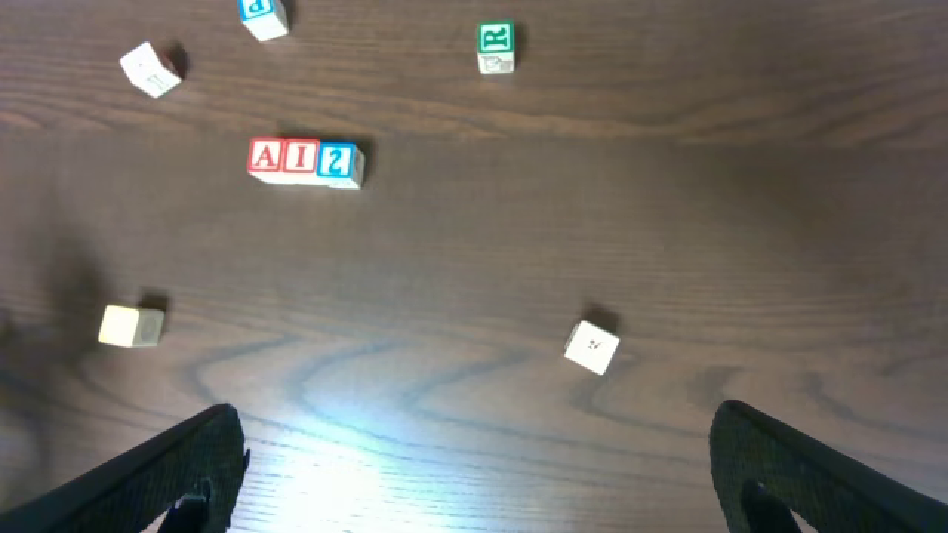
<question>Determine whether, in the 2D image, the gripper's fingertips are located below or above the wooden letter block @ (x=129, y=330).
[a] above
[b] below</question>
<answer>b</answer>
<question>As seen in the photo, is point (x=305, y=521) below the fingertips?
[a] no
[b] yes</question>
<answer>b</answer>
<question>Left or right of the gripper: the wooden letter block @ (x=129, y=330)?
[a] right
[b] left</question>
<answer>b</answer>
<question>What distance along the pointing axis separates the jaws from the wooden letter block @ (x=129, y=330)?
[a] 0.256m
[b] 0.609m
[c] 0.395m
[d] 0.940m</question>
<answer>a</answer>
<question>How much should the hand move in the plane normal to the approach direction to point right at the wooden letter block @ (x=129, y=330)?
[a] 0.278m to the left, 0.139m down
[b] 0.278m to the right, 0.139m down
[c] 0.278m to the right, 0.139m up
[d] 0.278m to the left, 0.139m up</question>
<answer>a</answer>
